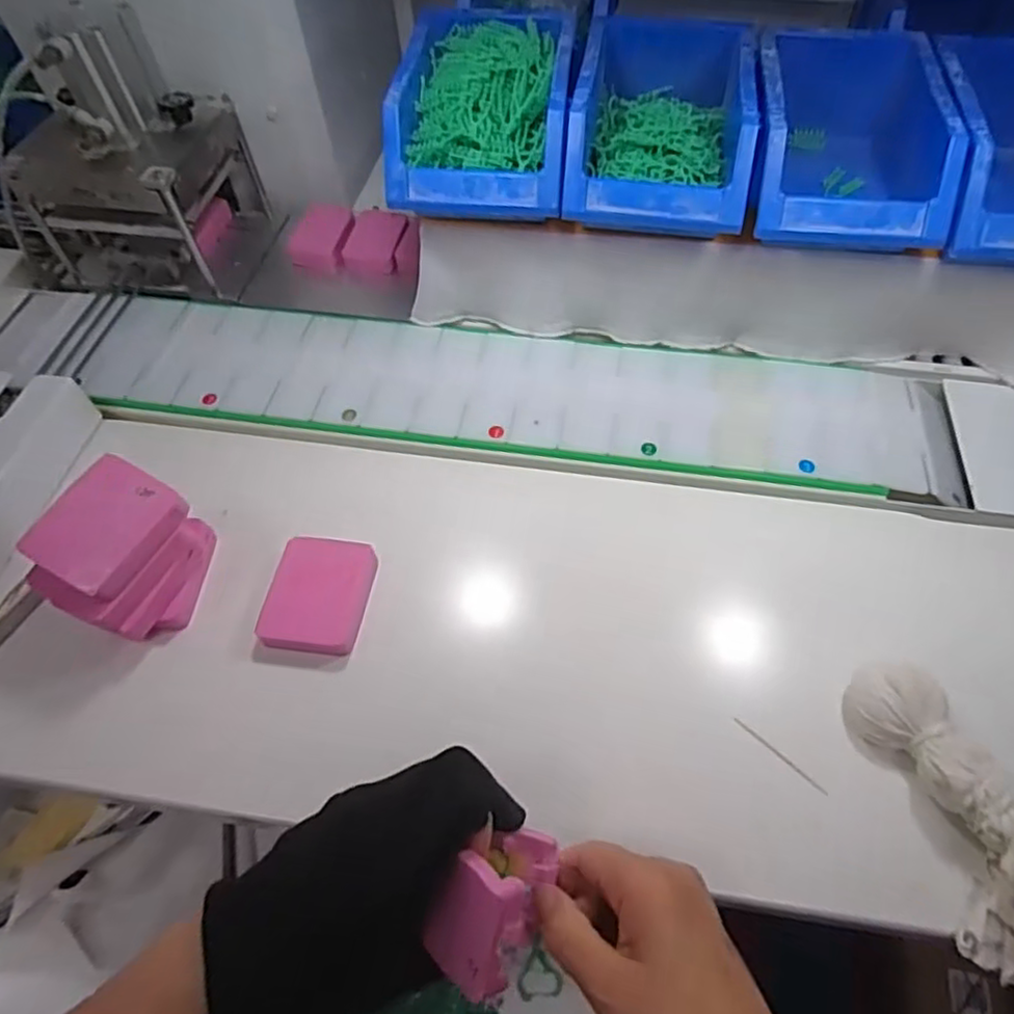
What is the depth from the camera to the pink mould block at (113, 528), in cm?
39.1
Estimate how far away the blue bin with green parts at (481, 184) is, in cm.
50.8
